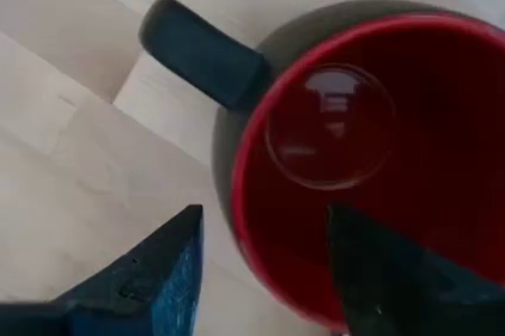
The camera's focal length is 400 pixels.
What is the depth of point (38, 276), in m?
0.239
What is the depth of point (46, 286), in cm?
24.0
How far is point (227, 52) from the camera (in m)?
0.103
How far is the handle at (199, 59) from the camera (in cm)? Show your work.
Real size ≈ 1.6 cm
Endpoints: (186, 81), (218, 30)
Size in pixels = √((218 − 186)² + (81 − 30)²) = 60 px
Distance from the camera = focal length × real size ÷ size in pixels = 400 × 1.6 ÷ 60 = 10.7 cm
